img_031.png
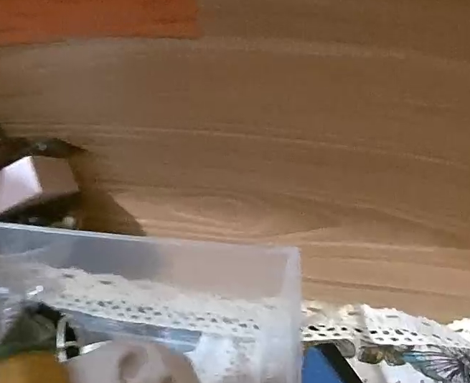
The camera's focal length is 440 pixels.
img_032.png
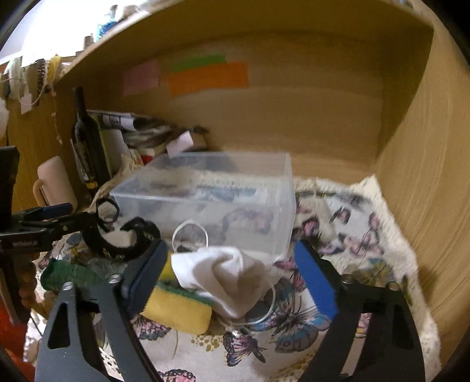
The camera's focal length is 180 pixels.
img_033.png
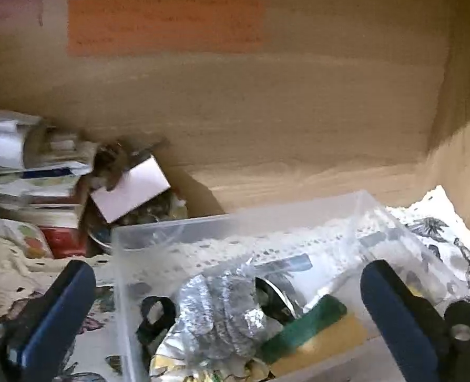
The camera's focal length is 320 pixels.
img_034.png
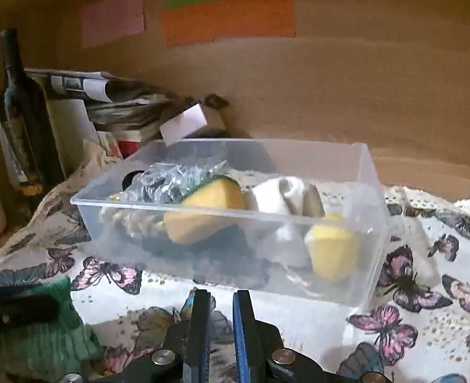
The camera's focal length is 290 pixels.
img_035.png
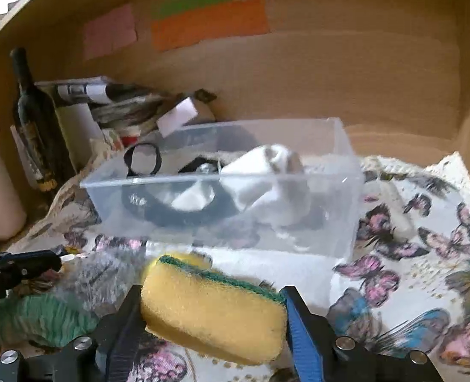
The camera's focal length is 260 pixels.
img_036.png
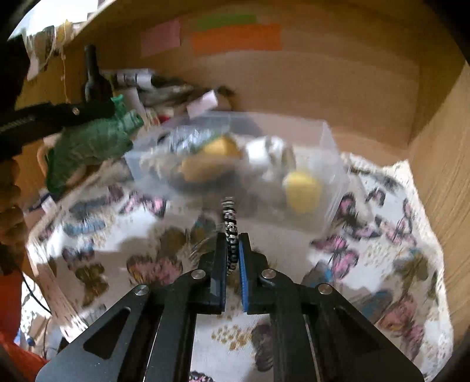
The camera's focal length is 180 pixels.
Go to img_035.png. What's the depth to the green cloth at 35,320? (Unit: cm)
12.5 cm
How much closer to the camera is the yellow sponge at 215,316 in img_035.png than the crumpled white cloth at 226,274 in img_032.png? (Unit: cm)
3.5 cm
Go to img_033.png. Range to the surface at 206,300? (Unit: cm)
21.4 cm
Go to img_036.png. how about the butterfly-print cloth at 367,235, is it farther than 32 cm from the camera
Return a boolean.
false
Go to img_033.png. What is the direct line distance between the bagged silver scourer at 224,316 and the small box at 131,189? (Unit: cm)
15.2 cm
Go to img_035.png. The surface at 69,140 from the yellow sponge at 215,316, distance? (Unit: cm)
45.3 cm
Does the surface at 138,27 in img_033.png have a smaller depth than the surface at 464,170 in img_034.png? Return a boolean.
true
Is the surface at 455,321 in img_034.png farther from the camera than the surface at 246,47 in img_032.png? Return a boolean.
false
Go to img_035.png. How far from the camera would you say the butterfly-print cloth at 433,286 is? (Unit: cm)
14.8 cm
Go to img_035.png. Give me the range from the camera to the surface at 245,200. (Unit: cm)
19.9 cm
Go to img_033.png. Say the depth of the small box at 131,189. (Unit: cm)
29.4 cm
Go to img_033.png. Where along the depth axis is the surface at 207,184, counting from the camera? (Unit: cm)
40.2 cm
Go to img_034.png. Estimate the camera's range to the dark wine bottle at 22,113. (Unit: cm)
30.5 cm
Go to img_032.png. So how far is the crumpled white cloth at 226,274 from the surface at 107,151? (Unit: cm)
45.3 cm
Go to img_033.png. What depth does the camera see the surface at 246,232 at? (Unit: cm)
32.5 cm
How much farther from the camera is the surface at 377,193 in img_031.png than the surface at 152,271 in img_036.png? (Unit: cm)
22.6 cm
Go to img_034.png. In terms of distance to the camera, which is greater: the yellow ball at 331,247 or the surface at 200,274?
the surface at 200,274
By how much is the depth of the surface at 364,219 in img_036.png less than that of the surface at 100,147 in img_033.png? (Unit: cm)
11.9 cm
